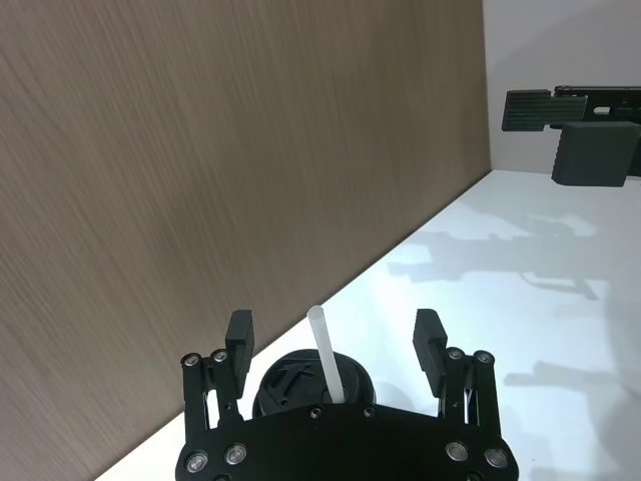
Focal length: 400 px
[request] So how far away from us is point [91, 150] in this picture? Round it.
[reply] It's about 31 cm away.
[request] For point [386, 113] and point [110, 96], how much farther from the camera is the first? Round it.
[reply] 23 cm more distance.
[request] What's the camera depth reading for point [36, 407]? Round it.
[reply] 33 cm, roughly.
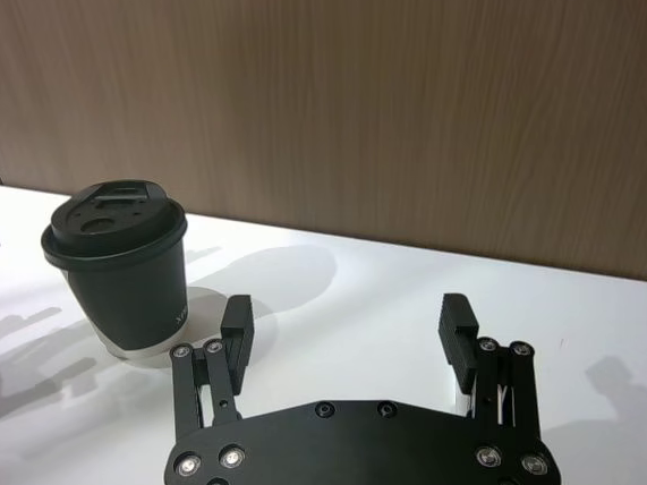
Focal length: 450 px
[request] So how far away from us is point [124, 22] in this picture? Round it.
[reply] It's about 42 cm away.
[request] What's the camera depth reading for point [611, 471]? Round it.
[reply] 24 cm, roughly.
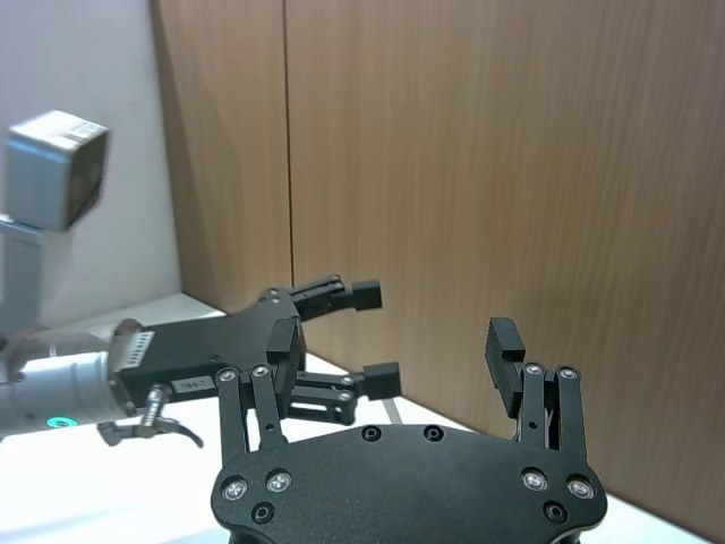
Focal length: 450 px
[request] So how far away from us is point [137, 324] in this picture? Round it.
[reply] It's about 28 cm away.
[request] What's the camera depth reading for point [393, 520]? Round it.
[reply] 10 cm, roughly.
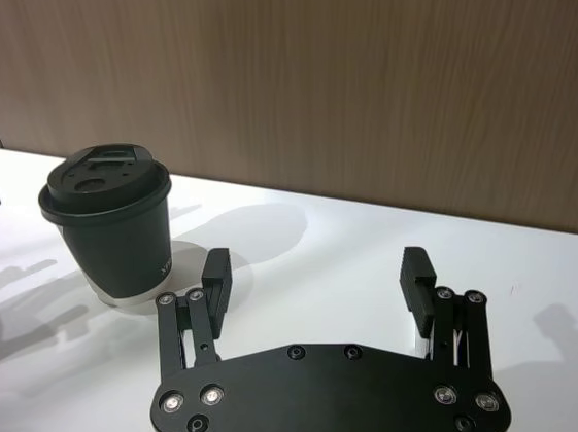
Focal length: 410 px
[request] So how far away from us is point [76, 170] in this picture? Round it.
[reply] It's about 29 cm away.
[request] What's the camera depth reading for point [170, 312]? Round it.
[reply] 15 cm, roughly.
